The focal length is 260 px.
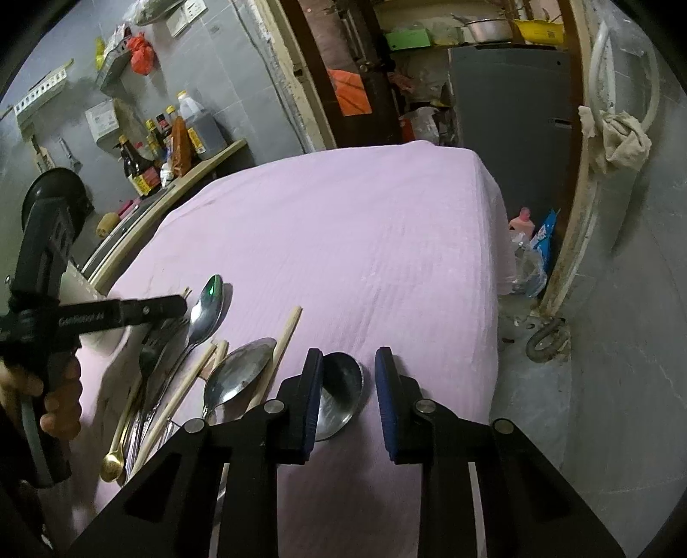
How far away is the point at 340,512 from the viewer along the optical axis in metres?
0.082

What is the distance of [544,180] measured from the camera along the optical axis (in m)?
0.720

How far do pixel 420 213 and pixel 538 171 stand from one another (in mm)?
917

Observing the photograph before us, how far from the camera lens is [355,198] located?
0.733 ft

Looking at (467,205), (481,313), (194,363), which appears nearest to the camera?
(481,313)

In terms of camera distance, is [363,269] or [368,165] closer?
[363,269]

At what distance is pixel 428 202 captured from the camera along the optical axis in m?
0.195

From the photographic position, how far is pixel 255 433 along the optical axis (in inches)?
2.57

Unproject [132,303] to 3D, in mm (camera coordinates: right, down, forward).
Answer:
(-151, 10, 142)

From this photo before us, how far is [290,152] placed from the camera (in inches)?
26.44

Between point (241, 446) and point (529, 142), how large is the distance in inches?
41.19

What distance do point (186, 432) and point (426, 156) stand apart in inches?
11.61

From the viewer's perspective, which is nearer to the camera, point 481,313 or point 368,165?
point 481,313

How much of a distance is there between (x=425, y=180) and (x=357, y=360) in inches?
6.77

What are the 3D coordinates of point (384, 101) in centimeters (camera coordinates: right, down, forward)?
(19.9, -95.2, 107.9)

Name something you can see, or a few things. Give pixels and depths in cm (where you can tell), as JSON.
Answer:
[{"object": "dark spoon", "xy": [341, 386], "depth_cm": 11.5}, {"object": "fork", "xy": [149, 359], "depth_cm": 16.3}, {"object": "gold-ended handle", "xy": [114, 462]}]

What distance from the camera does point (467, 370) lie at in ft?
0.364

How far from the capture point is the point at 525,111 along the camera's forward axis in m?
0.565
